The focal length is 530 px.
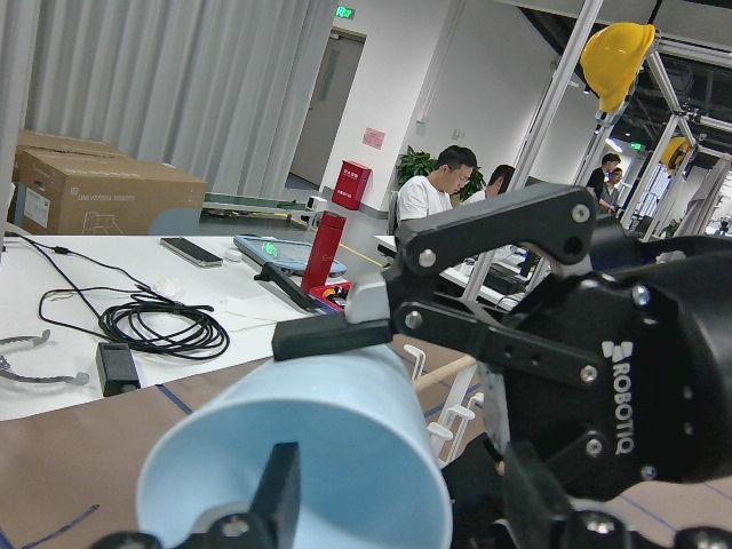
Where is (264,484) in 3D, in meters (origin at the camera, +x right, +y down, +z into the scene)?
(-0.025, 0.050, 0.128)

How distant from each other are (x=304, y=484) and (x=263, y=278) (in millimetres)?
1246

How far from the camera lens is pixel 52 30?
3000mm

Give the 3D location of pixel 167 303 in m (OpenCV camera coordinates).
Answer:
(-0.400, 0.054, 1.054)

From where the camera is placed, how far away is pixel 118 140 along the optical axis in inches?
140.80

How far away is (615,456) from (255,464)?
0.119 m

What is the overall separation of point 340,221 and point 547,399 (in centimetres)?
120.3

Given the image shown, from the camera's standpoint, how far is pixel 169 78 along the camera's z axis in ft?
12.010

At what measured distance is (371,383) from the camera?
151 millimetres

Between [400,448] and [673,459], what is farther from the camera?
[673,459]

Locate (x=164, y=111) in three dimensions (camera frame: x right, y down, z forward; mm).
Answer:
(-1439, -1162, 3728)

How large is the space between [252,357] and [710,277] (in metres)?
0.908

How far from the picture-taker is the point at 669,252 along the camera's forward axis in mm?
213

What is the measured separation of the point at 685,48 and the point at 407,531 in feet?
6.488

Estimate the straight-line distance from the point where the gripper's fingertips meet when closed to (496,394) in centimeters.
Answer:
3.8

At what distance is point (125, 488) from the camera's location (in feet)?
1.729

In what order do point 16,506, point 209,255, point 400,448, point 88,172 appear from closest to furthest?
point 400,448 → point 16,506 → point 209,255 → point 88,172

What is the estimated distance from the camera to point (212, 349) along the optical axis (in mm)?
976

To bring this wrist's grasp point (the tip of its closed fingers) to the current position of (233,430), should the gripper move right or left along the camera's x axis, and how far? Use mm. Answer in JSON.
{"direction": "left", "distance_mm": 51}

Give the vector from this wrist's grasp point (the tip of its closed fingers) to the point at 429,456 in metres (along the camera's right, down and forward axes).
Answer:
(0.003, -0.011, -0.022)

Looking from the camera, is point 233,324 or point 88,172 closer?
point 233,324

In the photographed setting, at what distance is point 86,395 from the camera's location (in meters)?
0.751

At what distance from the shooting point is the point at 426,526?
15.2cm

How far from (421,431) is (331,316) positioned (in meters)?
0.048

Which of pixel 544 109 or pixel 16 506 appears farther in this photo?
pixel 544 109

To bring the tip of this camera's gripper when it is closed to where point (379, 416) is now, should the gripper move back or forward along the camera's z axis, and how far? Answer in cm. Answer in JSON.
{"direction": "back", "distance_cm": 2.9}

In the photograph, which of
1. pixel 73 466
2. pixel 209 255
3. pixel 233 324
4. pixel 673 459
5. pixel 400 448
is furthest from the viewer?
pixel 209 255
